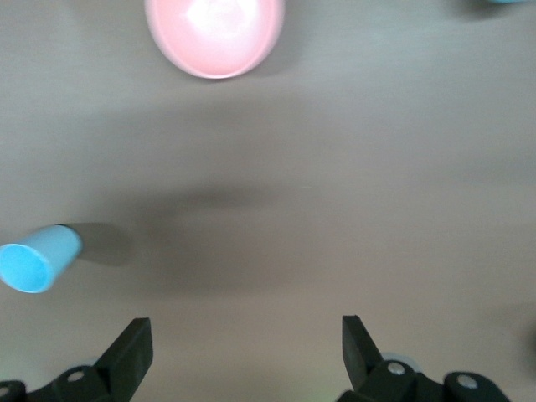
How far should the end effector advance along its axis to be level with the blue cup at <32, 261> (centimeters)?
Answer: 30 centimeters
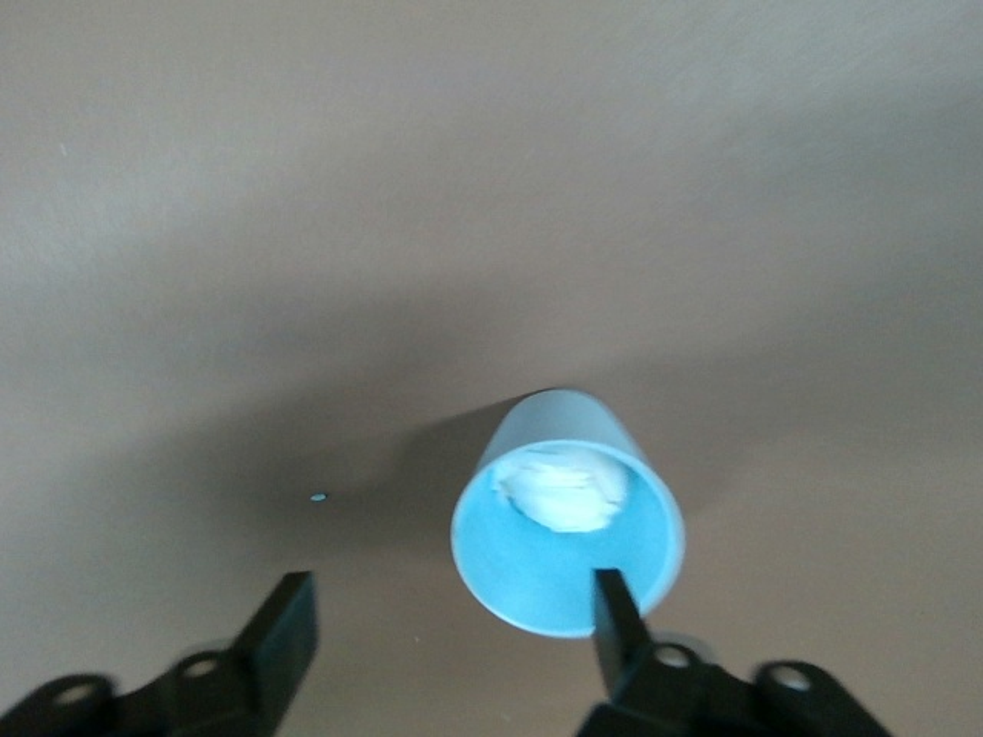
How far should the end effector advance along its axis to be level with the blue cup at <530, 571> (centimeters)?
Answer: 6 centimeters
